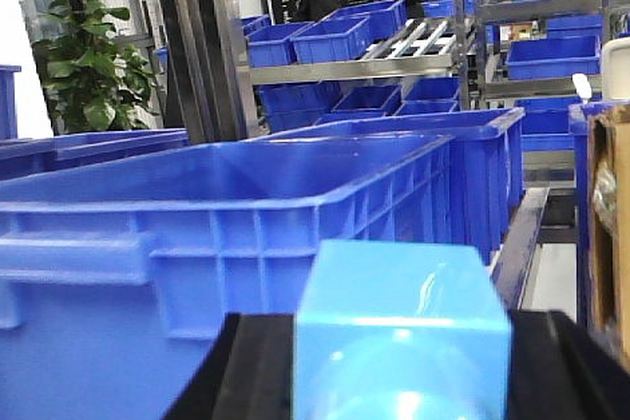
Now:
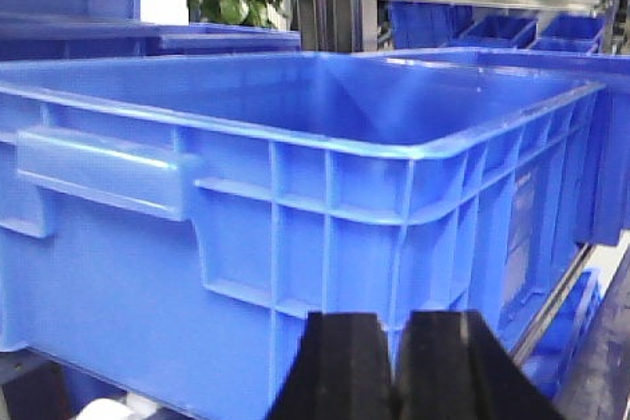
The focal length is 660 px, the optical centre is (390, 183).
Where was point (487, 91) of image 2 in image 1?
[363, 154]
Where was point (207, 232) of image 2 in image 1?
[165, 289]
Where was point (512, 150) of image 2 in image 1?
[387, 194]
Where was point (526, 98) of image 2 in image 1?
[395, 154]
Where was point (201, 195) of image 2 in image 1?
[156, 263]
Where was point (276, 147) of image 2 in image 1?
[214, 214]
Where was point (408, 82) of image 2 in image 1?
[295, 156]
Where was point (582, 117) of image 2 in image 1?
[440, 163]
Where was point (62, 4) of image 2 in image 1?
out of view
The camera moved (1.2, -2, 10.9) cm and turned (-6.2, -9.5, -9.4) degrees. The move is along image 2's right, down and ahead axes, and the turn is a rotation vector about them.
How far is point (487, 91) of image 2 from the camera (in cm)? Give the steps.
In image 1: (363, 154)
Lens distortion: small
With the camera's turn undone = (363, 154) rotated by (6.2, 9.5, 9.4) degrees = (484, 86)
Parallax in y = 86 - 91 = -5 px, too small to triangulate
Depth: about 65.7 cm
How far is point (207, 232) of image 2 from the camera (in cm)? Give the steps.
In image 1: (165, 289)
Lens distortion: small
With the camera's turn undone = (165, 289) rotated by (6.2, 9.5, 9.4) degrees = (275, 187)
Parallax in x = 275 - 207 = 68 px
Pixels from centre = 275 - 390 = -115 px
Depth = (focal length * move right - pixels from centre * move ahead) / parallax = (660 * 1.2 - (-115) * 10.9) / 68 = (792 - (-1253.5)) / 68 = 2045.5 / 68 = 30.1 cm
